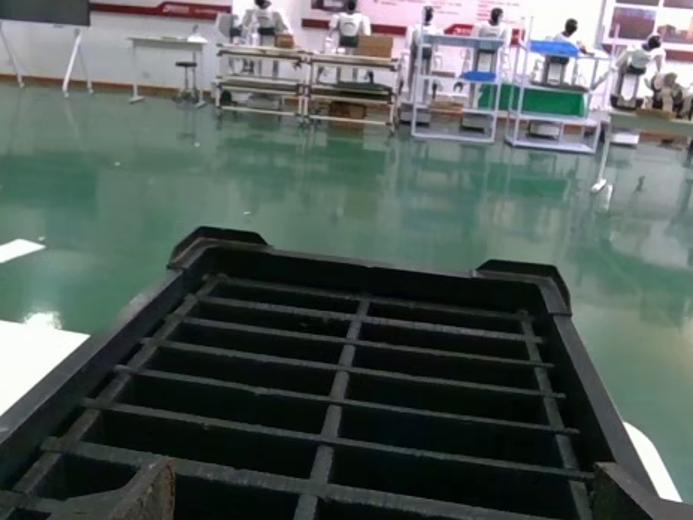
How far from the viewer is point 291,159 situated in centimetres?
459.8

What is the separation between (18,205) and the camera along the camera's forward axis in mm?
3167

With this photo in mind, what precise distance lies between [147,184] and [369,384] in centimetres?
359.1

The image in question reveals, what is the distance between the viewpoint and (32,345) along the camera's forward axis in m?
0.640

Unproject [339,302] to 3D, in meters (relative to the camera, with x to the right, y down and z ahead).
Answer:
(-0.006, 0.037, 0.517)

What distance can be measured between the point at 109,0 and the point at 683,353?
6301mm

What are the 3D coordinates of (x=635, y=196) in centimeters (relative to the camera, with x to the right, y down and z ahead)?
(222.9, -49.0, 447.2)

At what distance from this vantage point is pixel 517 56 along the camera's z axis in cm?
571.0

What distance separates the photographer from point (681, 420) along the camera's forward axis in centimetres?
191.0

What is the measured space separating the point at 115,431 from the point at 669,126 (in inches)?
183.26

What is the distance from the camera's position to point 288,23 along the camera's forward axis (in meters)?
6.160

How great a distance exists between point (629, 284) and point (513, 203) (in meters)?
1.237

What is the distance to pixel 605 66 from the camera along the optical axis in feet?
18.227

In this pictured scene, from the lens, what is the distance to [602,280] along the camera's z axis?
114.99 inches

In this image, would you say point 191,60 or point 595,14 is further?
point 191,60

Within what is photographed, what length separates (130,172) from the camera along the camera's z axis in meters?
3.932

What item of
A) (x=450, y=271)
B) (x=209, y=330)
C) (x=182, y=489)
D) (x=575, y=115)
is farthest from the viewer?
(x=575, y=115)

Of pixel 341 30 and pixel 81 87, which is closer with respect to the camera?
pixel 341 30

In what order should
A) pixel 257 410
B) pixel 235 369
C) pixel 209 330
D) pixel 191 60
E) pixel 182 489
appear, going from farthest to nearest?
pixel 191 60
pixel 209 330
pixel 235 369
pixel 257 410
pixel 182 489

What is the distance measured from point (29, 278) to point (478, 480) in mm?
2455

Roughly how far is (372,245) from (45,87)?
530.8 cm

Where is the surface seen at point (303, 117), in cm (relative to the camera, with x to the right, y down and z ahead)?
(-45.8, -153.7, 623.3)

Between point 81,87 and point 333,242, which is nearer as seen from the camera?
point 333,242
